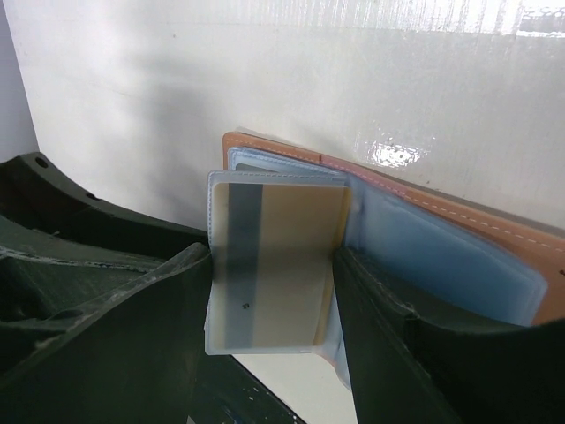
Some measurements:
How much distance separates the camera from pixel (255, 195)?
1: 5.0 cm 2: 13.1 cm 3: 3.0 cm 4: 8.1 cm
2

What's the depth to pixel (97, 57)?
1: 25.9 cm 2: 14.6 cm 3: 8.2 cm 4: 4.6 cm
1

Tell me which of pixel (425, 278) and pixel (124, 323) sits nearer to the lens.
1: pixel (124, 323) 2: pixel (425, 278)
1

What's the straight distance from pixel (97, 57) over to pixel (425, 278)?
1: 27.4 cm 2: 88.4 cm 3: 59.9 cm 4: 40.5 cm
1

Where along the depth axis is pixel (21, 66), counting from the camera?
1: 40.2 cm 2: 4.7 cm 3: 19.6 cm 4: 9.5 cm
1

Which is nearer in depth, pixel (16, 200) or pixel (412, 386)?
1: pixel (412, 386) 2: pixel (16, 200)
1

